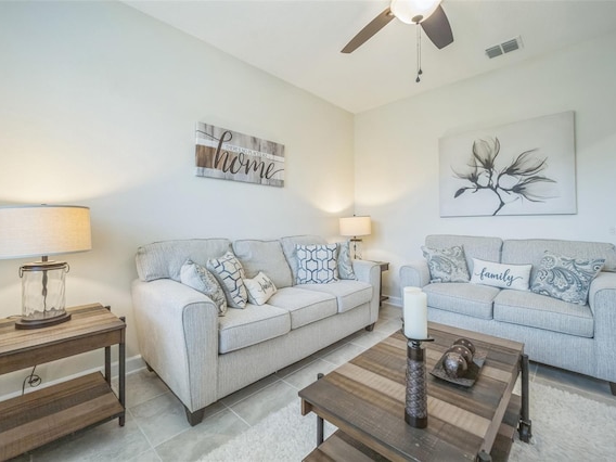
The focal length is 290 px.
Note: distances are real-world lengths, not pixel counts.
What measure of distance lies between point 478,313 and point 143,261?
2.63 meters

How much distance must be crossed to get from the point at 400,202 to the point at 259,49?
2420 mm

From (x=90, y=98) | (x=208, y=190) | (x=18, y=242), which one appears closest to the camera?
(x=18, y=242)

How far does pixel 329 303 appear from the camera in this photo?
2.34 metres

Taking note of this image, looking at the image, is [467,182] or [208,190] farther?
[467,182]

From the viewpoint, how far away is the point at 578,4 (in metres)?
2.22

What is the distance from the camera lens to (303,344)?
2.16 meters

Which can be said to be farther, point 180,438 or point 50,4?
point 50,4

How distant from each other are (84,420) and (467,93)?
168 inches

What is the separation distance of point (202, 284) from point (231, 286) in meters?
0.26

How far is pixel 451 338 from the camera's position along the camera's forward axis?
1.71 metres

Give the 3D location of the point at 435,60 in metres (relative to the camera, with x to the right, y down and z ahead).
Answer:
(1.26, -1.70, 2.91)

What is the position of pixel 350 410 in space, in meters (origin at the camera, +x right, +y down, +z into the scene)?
(0.15, 0.66, 1.06)

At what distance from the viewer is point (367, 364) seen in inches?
55.4

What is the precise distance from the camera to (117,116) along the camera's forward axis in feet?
6.85

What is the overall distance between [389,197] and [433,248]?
108cm

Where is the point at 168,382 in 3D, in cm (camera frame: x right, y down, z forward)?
(-84, 91, 171)

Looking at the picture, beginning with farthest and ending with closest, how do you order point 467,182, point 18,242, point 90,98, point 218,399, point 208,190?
point 467,182 → point 208,190 → point 90,98 → point 218,399 → point 18,242

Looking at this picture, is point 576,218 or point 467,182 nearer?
point 576,218

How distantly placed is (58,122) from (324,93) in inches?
108

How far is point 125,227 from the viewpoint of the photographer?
6.98 ft

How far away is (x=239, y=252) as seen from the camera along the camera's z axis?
2.62m

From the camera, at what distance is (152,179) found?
227 centimetres
